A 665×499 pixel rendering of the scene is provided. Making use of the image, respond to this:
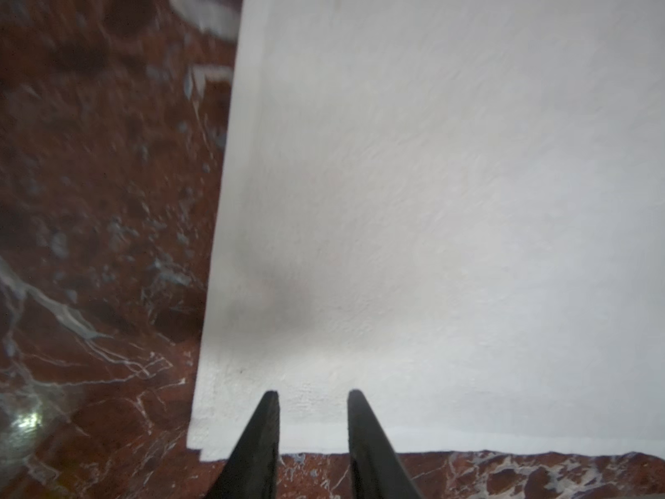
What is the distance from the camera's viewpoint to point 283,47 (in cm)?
10.0

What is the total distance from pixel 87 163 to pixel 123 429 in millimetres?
109

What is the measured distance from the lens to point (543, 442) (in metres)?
0.193

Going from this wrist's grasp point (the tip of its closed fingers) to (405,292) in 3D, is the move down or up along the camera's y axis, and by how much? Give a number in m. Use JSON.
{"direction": "up", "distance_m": 0.031}

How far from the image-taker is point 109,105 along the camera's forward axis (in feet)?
0.299

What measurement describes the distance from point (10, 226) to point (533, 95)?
0.684ft

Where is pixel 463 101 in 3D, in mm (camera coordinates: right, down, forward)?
(53, -56, 117)

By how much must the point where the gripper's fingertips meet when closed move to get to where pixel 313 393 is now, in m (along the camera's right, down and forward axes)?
(-0.003, 0.017, 0.047)

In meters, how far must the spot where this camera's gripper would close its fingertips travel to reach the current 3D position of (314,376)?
0.045

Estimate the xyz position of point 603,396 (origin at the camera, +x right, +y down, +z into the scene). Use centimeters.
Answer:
(17.4, 8.8, 19.3)

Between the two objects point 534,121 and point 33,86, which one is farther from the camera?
point 534,121

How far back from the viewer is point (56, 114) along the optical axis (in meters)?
0.088

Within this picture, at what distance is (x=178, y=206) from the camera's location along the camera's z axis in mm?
104

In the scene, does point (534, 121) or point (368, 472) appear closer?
point (368, 472)

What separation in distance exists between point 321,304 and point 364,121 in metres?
0.075

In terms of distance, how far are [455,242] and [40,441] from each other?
0.665 ft

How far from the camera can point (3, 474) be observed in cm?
11.3

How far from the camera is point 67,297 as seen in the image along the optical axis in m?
0.102

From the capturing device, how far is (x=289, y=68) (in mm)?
102

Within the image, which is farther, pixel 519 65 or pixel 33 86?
pixel 519 65

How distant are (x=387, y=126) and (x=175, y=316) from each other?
0.374 feet

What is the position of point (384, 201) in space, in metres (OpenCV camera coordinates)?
(0.022, -0.019, 0.122)

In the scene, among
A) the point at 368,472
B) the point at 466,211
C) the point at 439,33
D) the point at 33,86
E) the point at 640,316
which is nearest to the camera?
the point at 368,472

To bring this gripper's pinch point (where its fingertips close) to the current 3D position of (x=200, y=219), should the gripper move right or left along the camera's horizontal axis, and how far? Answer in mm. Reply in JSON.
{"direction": "left", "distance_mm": 45}

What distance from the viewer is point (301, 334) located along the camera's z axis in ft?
0.428

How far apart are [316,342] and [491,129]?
0.382 feet

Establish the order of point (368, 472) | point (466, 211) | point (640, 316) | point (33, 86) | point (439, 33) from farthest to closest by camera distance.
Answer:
point (640, 316) → point (466, 211) → point (439, 33) → point (33, 86) → point (368, 472)
